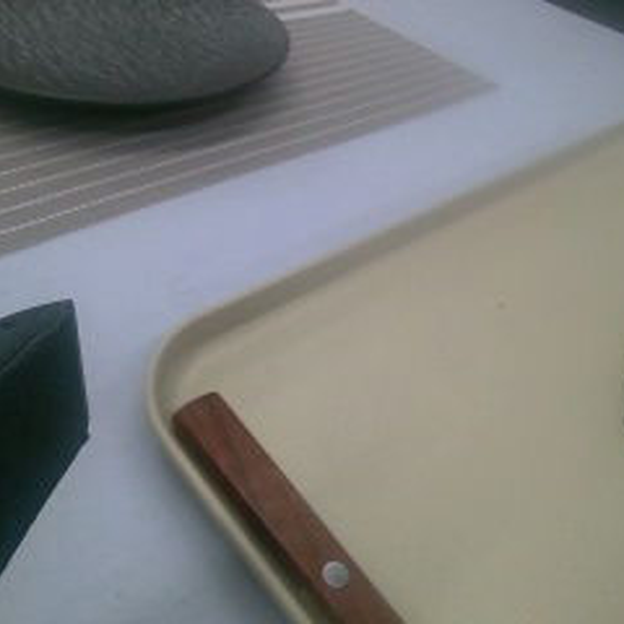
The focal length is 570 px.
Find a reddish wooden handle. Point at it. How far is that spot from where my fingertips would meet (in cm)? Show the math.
Where the fingertips would meet: pixel (344, 349), depth ≈ 11.4 cm
Reddish wooden handle: pixel (240, 469), depth ≈ 15.0 cm
Forward = object depth - fingertip depth = 15.0 - 11.4 = 3.6 cm
Right of the fingertips ≈ -2.4 cm
Down from the fingertips ≈ 3.4 cm
Distance = √(forward² + right² + down²) = √(3.6² + (-2.4)² + 3.4²) = 5.5 cm
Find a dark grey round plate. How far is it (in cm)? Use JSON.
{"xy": [123, 53], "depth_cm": 32.7}
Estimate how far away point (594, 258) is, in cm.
26.6
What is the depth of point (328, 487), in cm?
16.3
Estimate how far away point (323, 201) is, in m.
0.269
